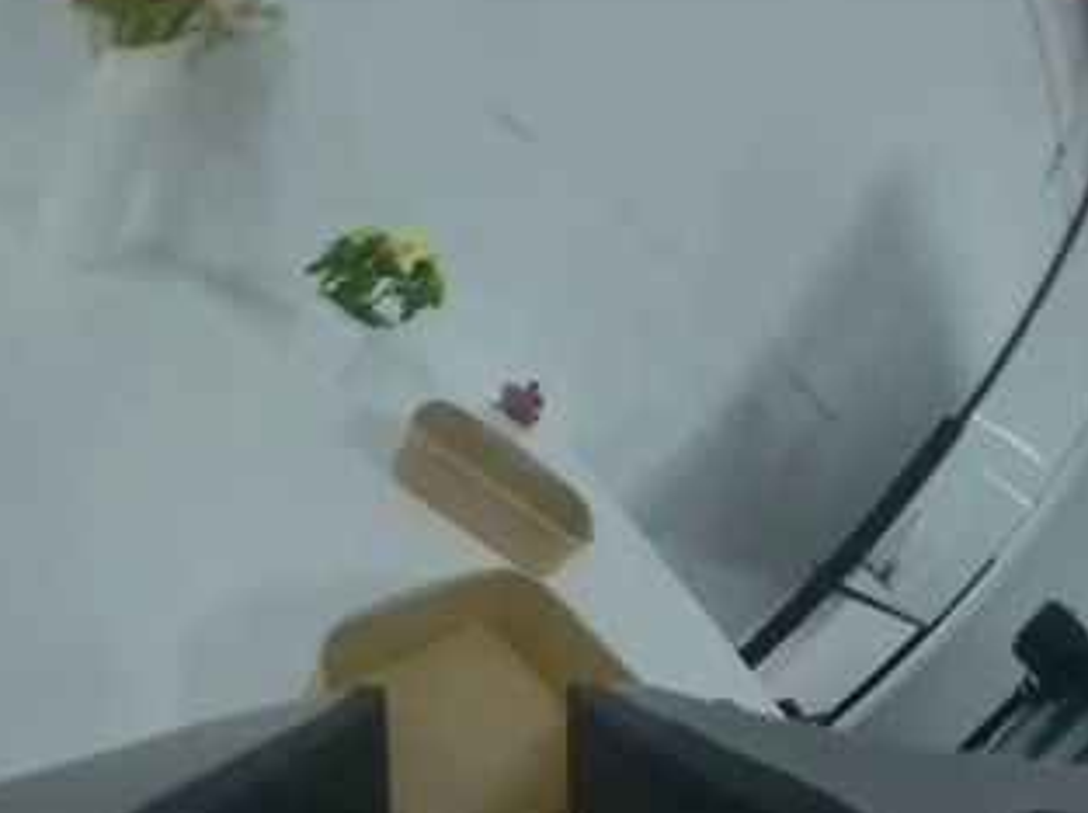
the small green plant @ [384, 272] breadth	10 cm
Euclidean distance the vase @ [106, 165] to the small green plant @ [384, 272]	25 cm
